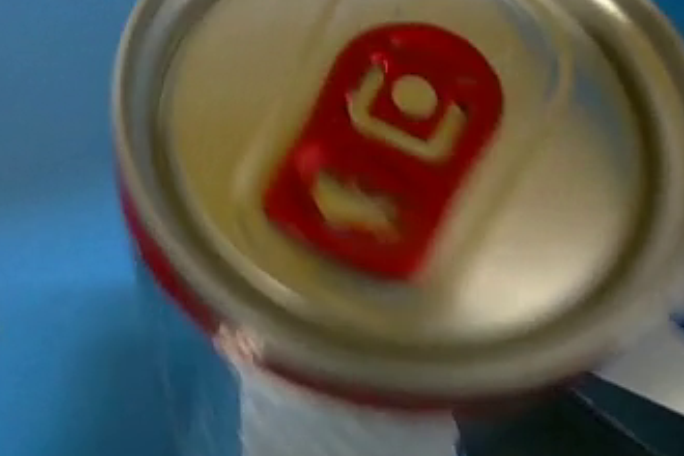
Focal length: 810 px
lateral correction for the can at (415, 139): right
